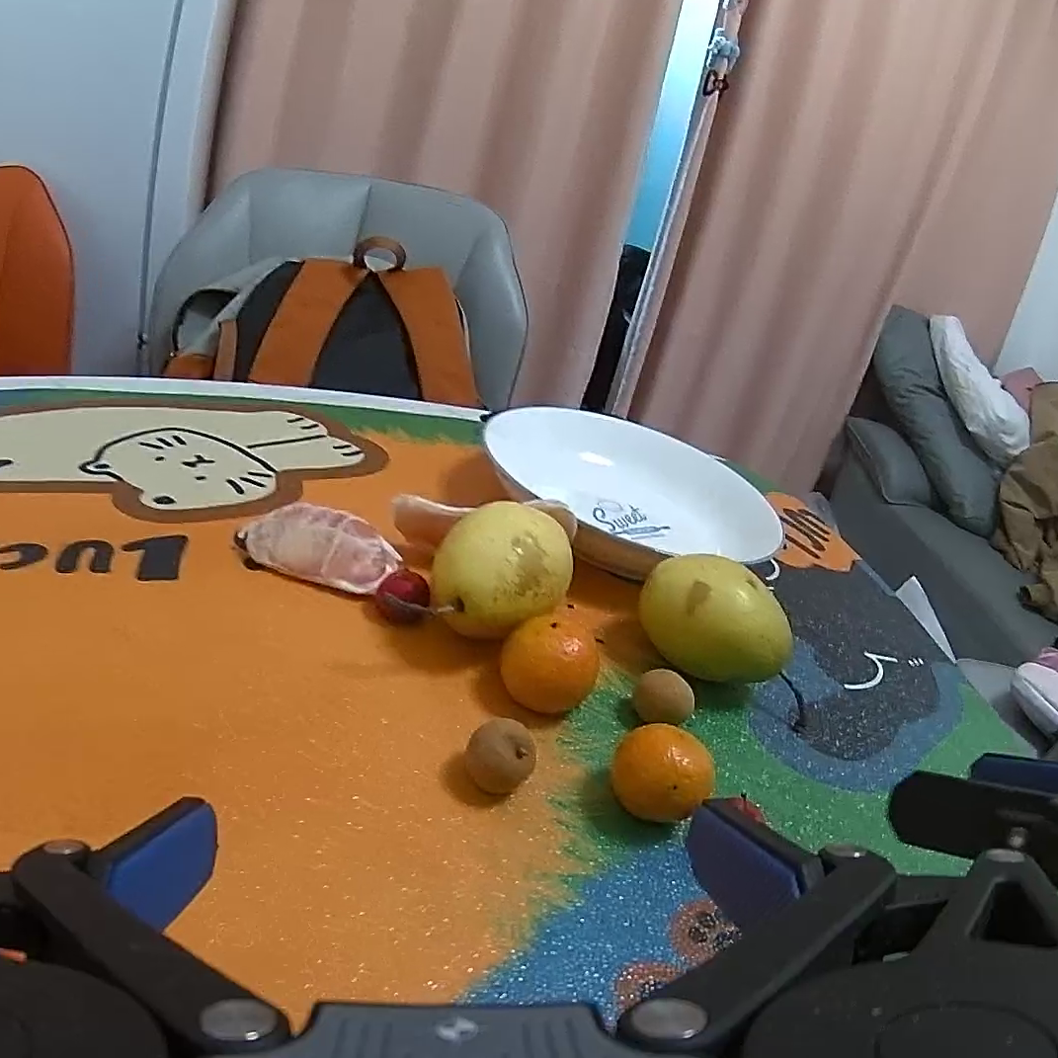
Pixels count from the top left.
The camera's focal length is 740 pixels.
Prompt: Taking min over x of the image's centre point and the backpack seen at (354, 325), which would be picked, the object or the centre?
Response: the object

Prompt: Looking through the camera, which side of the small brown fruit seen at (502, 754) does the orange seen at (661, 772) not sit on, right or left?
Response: left

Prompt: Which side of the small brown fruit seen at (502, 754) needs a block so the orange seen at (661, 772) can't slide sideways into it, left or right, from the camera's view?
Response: right

